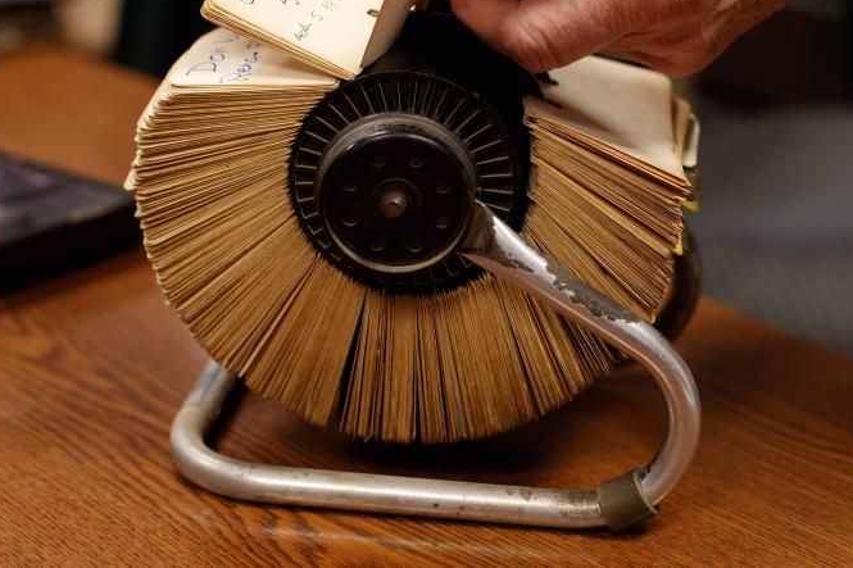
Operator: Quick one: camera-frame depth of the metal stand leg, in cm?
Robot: 60.8
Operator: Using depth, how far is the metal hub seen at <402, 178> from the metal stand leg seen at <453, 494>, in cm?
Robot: 11.2
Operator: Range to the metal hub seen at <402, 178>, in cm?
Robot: 58.0
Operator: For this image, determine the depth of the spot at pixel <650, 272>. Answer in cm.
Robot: 59.7
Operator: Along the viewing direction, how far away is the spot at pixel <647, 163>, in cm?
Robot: 58.2
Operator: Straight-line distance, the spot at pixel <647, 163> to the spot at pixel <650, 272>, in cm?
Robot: 4.0
